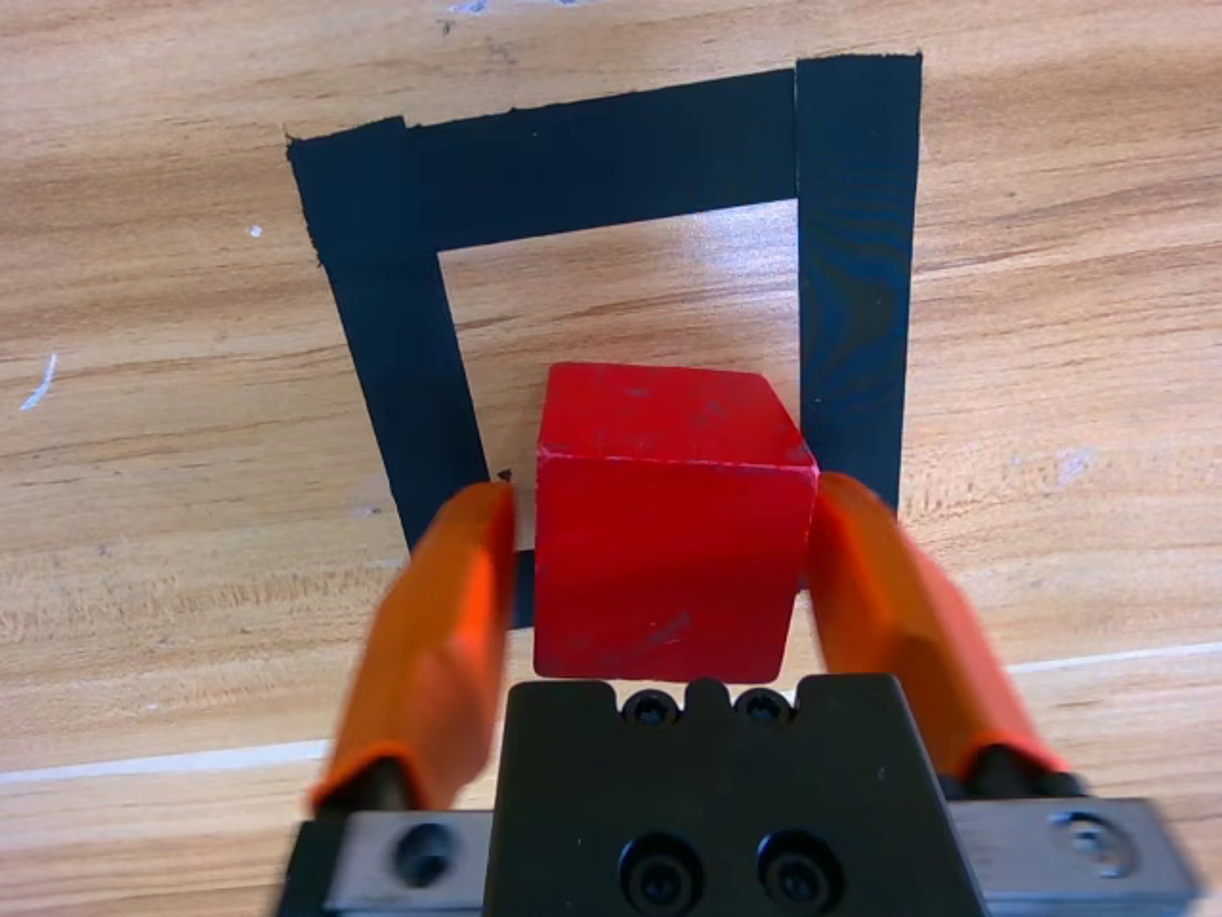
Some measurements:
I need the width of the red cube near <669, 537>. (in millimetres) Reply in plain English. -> Side to side, the width of the red cube near <669, 537> is about 39 millimetres.
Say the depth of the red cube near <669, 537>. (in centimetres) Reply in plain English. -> Along the camera's viewing axis, the red cube near <669, 537> is 11.0 centimetres out.
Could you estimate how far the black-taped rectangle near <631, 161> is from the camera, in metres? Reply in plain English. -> The black-taped rectangle near <631, 161> has a depth from the camera of 0.124 metres.
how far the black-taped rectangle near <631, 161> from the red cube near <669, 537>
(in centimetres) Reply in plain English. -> The estimated distance from the red cube near <669, 537> to the black-taped rectangle near <631, 161> is 6.2 centimetres.
